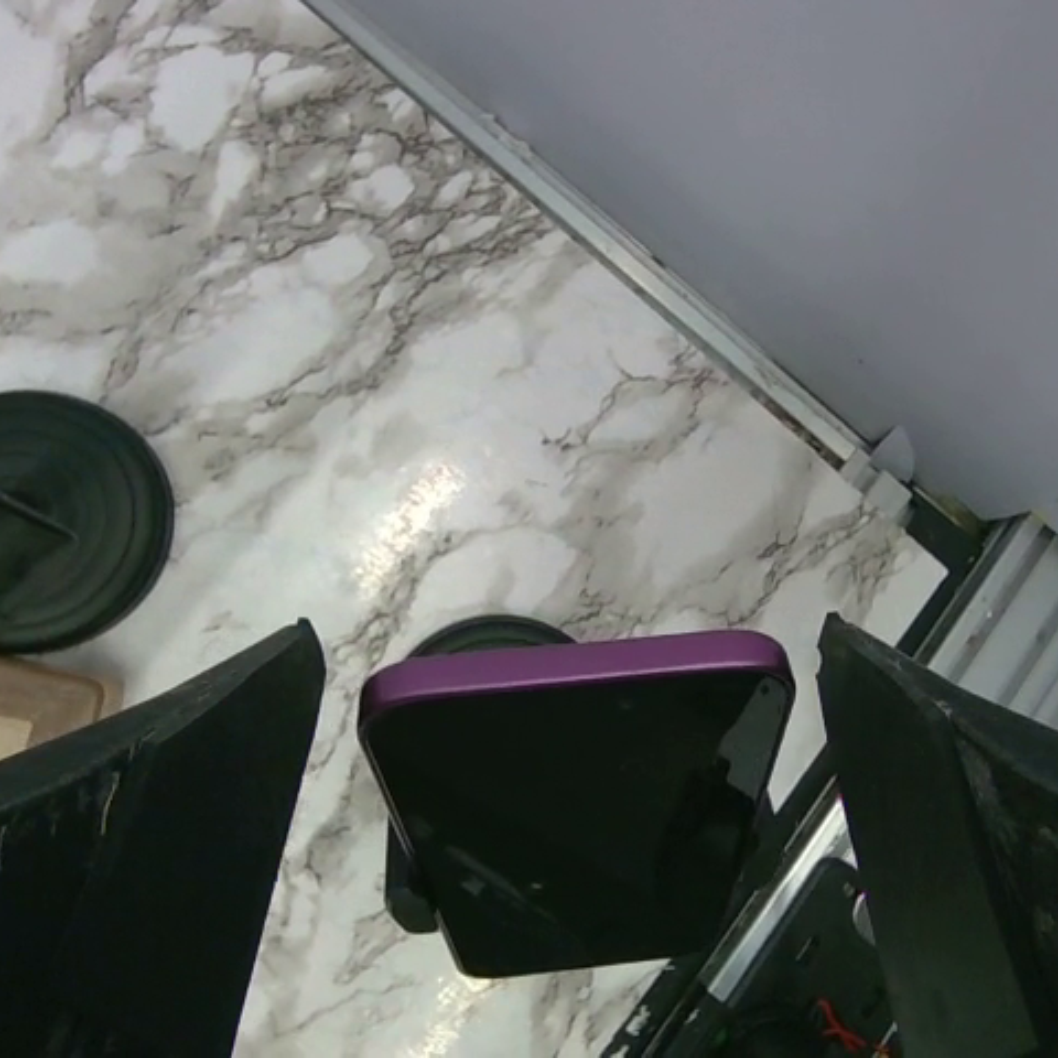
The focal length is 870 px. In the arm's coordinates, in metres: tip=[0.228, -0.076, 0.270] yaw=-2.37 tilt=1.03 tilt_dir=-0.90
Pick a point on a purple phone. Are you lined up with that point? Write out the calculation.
Purple phone: at (576, 787)
Where the gripper would land, going straight down: (567, 648)
Error right in the picture ≈ 0.002 m
Error up in the picture ≈ -0.025 m
Picture right, in the arm's axes = (cos(yaw), sin(yaw)) = (cos(-2.37), sin(-2.37)) = (-0.717, -0.697)
Picture up, in the arm's axes = (-sin(yaw), cos(yaw)) = (0.697, -0.717)
Move = error right · picture right + error up · picture up = 0.002 · (-0.717, -0.697) + (-0.025) · (0.697, -0.717) = (-0.019, 0.017) m
Target = tip + move = (0.228, -0.076) + (-0.019, 0.017) = (0.209, -0.059) m
Distance to move = √((-0.019)² + 0.017²) = 0.025 m
Lined up (within 0.02 m)? 0.025 ≥ 0.02, so no
